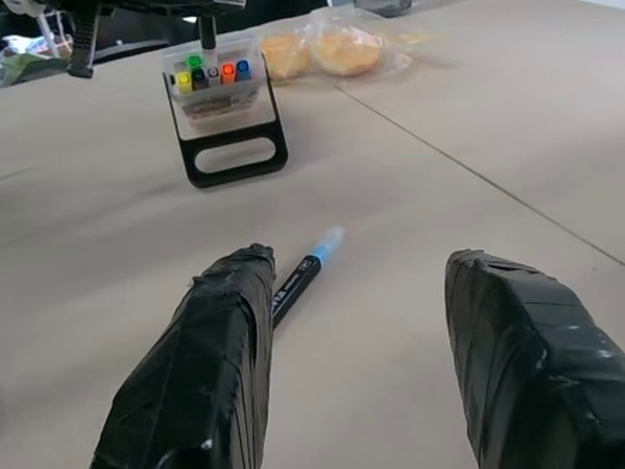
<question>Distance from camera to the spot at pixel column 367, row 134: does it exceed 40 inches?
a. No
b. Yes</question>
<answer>a.</answer>
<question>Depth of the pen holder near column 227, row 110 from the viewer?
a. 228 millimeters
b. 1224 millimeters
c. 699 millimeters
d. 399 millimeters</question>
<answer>d.</answer>
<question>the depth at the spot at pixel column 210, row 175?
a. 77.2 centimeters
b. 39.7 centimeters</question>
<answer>b.</answer>
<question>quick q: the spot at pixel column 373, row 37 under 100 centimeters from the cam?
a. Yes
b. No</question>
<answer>a.</answer>
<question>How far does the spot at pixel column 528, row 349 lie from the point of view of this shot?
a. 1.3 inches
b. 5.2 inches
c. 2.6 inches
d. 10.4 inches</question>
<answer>c.</answer>
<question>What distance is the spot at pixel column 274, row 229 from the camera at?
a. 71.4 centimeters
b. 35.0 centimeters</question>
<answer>b.</answer>
